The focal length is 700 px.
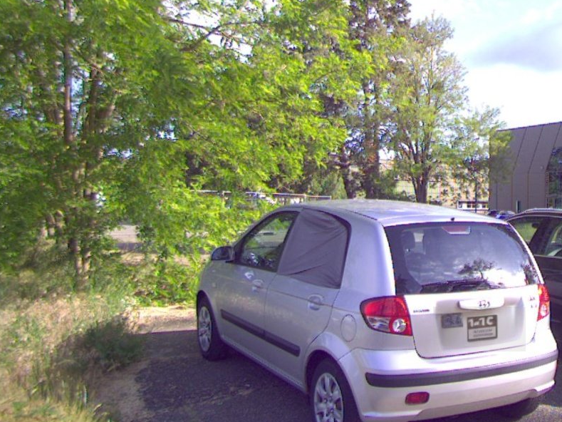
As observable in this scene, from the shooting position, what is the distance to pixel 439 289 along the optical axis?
417 cm

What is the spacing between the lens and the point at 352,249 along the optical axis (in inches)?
172

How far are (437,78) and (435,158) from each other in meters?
5.42

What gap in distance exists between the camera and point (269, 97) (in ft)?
34.8

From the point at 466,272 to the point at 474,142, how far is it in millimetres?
41222

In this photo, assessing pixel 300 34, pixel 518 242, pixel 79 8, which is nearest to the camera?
pixel 518 242

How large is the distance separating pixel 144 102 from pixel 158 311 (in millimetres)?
3302

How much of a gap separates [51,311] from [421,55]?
44775 millimetres

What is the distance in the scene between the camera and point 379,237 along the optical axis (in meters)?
4.25

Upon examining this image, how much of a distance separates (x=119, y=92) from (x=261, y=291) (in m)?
2.81

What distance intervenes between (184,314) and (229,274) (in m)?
2.73

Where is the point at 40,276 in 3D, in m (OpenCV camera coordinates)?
(-2.91, 0.79, 9.51)

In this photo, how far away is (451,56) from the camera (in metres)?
44.1

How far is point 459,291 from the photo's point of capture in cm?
420

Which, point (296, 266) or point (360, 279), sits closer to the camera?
point (360, 279)

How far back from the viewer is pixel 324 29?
28.7ft

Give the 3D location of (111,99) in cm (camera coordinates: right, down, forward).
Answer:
(-173, -114, 785)

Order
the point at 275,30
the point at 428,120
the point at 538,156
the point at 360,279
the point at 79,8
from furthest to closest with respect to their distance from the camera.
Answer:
the point at 538,156, the point at 428,120, the point at 275,30, the point at 79,8, the point at 360,279

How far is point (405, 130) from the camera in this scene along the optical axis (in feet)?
150

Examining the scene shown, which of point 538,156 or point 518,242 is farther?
point 538,156

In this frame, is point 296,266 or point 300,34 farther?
point 300,34

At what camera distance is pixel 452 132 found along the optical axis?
4936 centimetres

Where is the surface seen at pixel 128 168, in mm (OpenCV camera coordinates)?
(-1399, -391, 7048)
